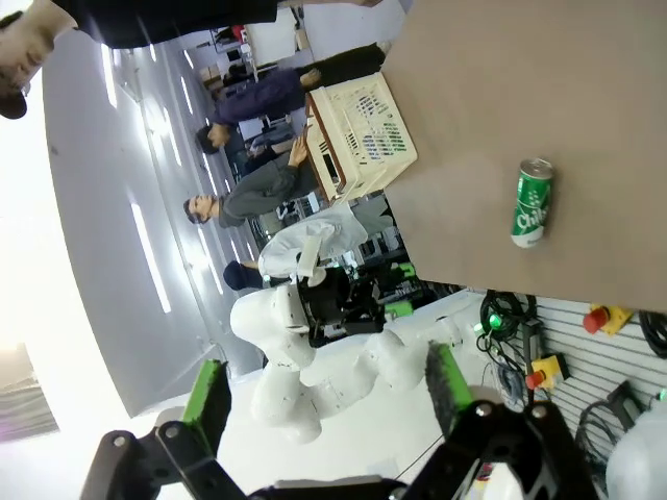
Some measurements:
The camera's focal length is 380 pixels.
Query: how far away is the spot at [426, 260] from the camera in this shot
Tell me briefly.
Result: Maybe 114.4 cm.
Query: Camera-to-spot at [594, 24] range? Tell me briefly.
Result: 27.4 cm, roughly.
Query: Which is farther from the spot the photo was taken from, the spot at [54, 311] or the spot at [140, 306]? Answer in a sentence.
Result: The spot at [140, 306] is more distant.
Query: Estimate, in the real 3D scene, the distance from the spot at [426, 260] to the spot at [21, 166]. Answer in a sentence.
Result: The distance is about 249.7 cm.
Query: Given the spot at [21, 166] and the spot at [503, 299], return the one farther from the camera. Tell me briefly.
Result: Probably the spot at [21, 166].
